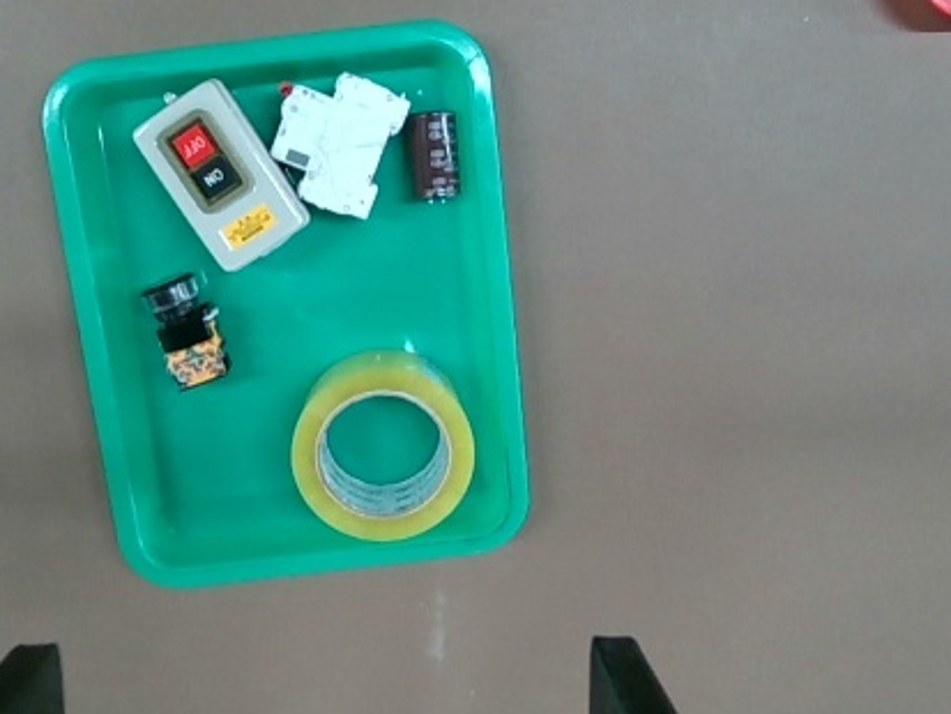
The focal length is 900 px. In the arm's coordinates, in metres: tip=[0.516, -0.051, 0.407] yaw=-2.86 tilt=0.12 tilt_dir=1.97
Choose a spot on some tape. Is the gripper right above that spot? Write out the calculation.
Tape: at (376, 512)
Where the gripper would land: (361, 285)
Error right in the picture: about 0.006 m
Error up in the picture: about -0.135 m
Picture right, in the arm's axes = (cos(yaw), sin(yaw)) = (cos(-2.86), sin(-2.86)) = (-0.961, -0.278)
Picture up, in the arm's axes = (-sin(yaw), cos(yaw)) = (0.278, -0.961)
Move = error right * picture right + error up * picture up = 0.006 * (-0.961, -0.278) + (-0.135) * (0.278, -0.961) = (-0.043, 0.128) m
Target = tip + move = (0.516, -0.051) + (-0.043, 0.128) = (0.473, 0.077) m
Distance to move = sqrt((-0.043)^2 + 0.128^2) = 0.135 m
Lined up (within 0.02 m)? 0.135 >= 0.02, so no
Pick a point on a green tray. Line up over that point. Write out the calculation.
Green tray: at (208, 505)
Where the gripper would land: (361, 285)
Error right in the picture: about -0.107 m
Error up in the picture: about -0.145 m
Picture right, in the arm's axes = (cos(yaw), sin(yaw)) = (cos(-2.86), sin(-2.86)) = (-0.961, -0.278)
Picture up, in the arm's axes = (-sin(yaw), cos(yaw)) = (0.278, -0.961)
Move = error right * picture right + error up * picture up = -0.107 * (-0.961, -0.278) + (-0.145) * (0.278, -0.961) = (0.063, 0.169) m
Target = tip + move = (0.516, -0.051) + (0.063, 0.169) = (0.579, 0.118) m
Distance to move = sqrt(0.063^2 + 0.169^2) = 0.180 m
Lined up before the move (within 0.02 m)? 0.180 >= 0.02, so no
